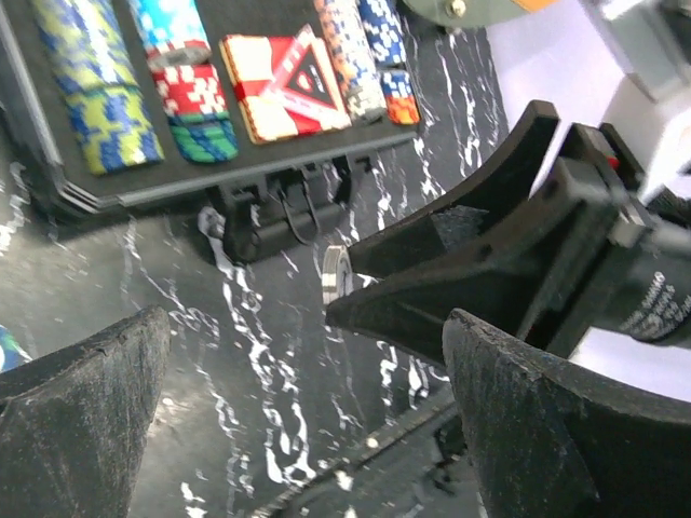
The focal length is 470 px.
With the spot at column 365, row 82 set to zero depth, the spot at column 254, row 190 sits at -2.6 inches.
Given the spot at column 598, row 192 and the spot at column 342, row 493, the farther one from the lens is the spot at column 342, row 493.
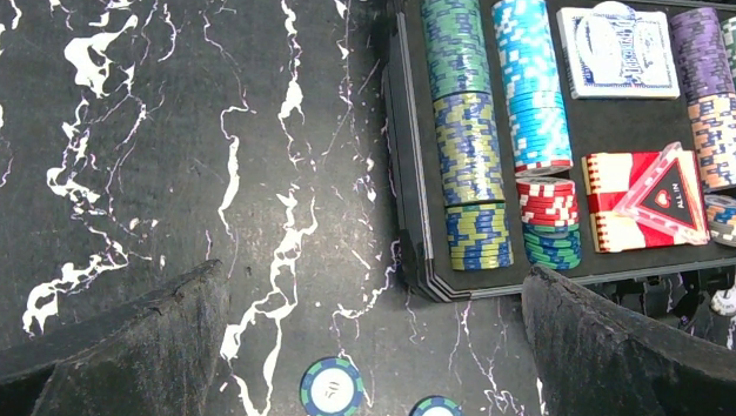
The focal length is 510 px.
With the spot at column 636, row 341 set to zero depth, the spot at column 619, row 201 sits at 9.7 inches.
